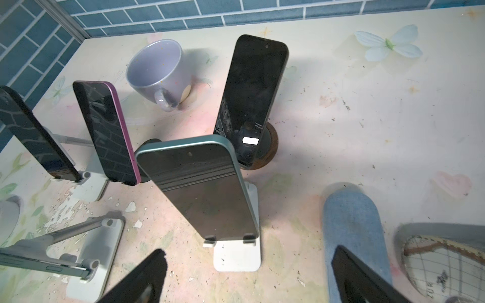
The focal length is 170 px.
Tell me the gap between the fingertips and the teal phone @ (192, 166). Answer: about 2.6 inches
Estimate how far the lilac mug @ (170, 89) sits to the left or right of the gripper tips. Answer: left 5.4 inches
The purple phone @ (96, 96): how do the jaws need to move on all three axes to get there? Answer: left 7.9 inches, up 2.1 inches, forward 7.2 inches
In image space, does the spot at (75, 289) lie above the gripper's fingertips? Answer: no
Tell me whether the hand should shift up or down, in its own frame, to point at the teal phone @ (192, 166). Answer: up
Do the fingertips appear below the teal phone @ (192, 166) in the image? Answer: yes
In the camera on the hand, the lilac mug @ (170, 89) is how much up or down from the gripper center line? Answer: up 2.1 inches
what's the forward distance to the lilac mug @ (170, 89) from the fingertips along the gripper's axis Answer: about 11.0 inches
